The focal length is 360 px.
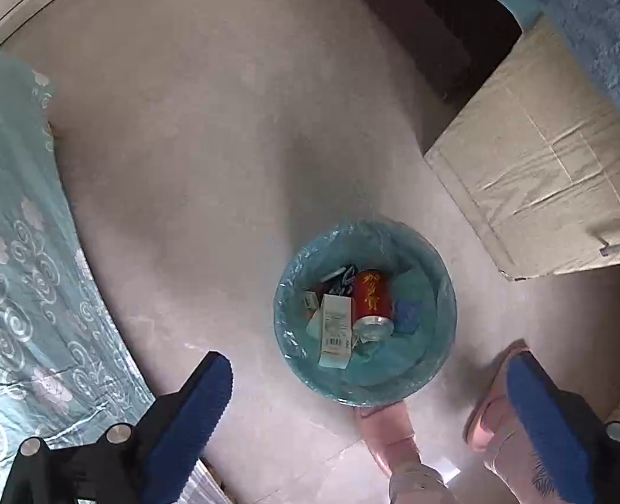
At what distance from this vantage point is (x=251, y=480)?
2.093ft

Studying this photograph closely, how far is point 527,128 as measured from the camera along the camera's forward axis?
0.369 metres

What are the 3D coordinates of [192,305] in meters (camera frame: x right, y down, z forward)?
(-0.238, 0.104, 0.694)

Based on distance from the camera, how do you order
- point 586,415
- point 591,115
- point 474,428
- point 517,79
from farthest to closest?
point 474,428 → point 517,79 → point 591,115 → point 586,415

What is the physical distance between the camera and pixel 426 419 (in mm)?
683

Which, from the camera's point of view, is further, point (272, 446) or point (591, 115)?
point (272, 446)

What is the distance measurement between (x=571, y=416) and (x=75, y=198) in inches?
36.23

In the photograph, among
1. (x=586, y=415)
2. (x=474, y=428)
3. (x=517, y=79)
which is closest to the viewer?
(x=586, y=415)

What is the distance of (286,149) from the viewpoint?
0.756 meters

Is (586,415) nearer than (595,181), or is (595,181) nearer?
(586,415)

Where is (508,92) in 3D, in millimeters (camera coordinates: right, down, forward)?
(234, -200, 363)

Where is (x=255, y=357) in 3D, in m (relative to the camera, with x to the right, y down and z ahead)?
(-0.111, 0.203, 0.684)

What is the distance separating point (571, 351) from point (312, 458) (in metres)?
0.689

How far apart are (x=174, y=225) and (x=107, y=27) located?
0.720 m

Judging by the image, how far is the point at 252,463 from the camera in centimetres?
64.6

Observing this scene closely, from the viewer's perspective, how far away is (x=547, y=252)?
0.460 metres

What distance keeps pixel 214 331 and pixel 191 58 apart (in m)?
0.662

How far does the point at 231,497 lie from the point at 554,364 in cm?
82.4

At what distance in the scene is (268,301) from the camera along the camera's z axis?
0.704 meters

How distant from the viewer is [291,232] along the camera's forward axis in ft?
2.390

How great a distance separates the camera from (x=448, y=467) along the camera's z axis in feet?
2.185

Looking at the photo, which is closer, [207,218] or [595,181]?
[595,181]

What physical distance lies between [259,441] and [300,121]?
680 millimetres
